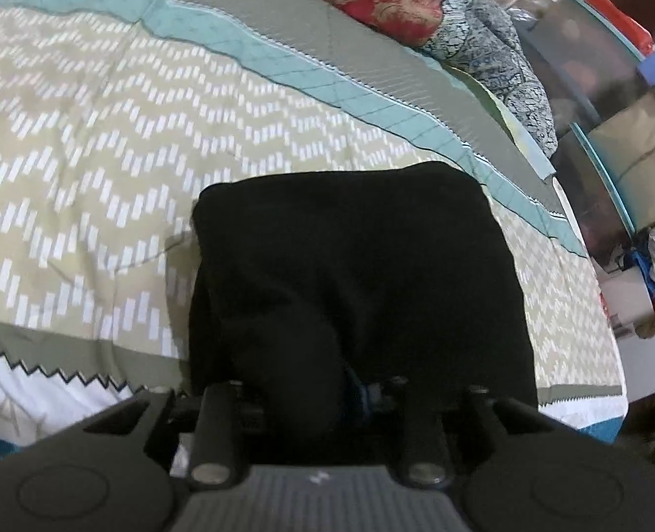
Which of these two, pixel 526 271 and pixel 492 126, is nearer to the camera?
pixel 526 271

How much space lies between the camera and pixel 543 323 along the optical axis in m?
0.398

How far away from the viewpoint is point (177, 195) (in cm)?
20.1

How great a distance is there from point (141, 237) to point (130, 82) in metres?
0.133

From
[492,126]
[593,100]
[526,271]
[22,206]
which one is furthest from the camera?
[593,100]

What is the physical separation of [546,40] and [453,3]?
31.21 inches

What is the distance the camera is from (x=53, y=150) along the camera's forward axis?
6.20 inches

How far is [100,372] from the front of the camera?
134 millimetres

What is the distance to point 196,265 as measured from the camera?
0.189 m

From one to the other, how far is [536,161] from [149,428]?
896mm

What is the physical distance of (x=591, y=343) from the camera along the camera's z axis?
0.498m

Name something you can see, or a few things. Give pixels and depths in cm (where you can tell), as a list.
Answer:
- black pants (359,262)
- patterned bedspread (64,138): 16.5 cm

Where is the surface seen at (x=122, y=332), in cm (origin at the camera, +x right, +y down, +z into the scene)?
(-9.4, 3.0, 14.8)

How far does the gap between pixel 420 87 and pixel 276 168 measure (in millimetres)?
383

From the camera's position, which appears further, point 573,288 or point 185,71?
point 573,288

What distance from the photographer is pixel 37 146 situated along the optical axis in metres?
0.150

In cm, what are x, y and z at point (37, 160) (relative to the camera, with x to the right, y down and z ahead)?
(-15.8, -6.0, 14.8)

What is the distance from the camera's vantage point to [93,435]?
6.2 centimetres
